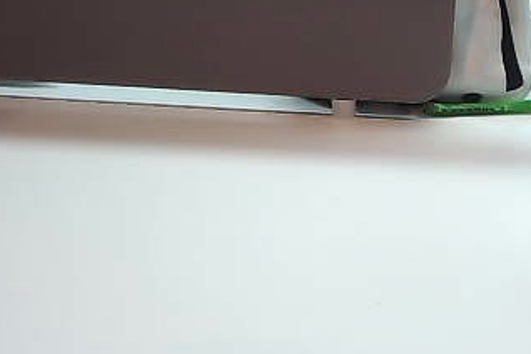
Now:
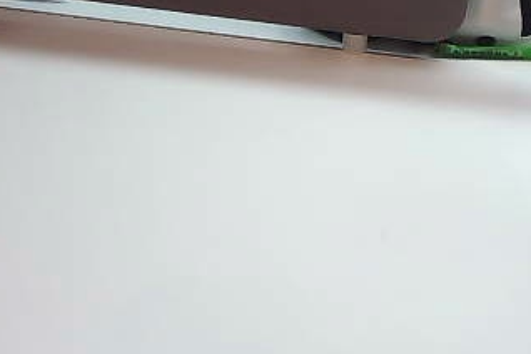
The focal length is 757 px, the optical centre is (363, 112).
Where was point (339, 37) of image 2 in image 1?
[328, 103]
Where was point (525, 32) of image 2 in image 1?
[510, 86]
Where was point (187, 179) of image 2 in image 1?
[183, 258]
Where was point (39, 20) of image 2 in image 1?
[31, 107]
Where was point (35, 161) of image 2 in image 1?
[32, 249]
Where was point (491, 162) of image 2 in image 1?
[483, 220]
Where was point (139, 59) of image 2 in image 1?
[132, 138]
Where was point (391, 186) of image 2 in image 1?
[385, 251]
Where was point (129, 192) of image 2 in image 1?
[126, 275]
